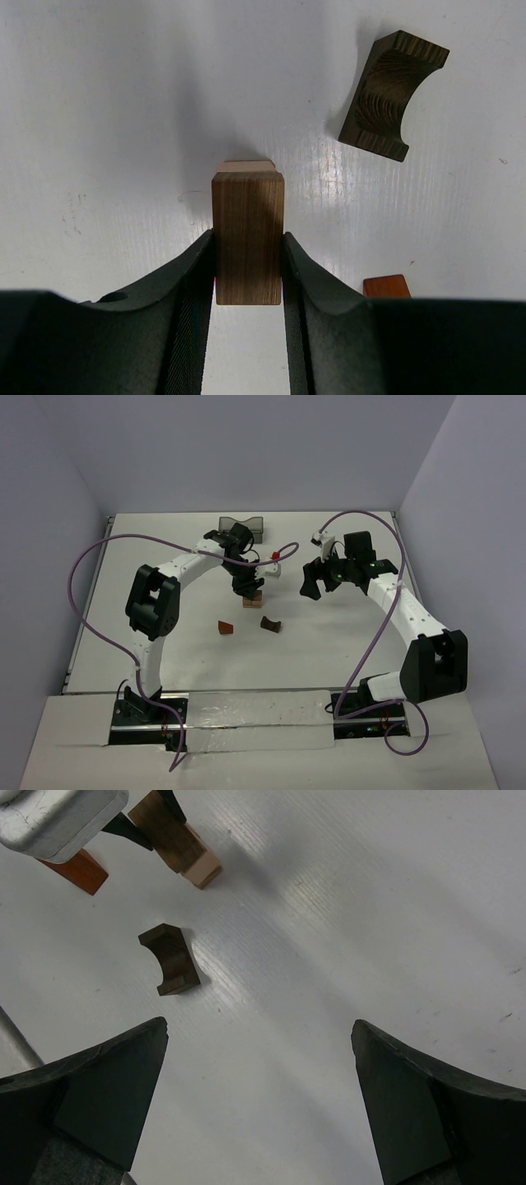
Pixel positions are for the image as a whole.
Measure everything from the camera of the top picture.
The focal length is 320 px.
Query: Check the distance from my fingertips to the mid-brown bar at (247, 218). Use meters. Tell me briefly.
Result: The distance separating the mid-brown bar at (247, 218) from the fingertips is 0.017 meters.
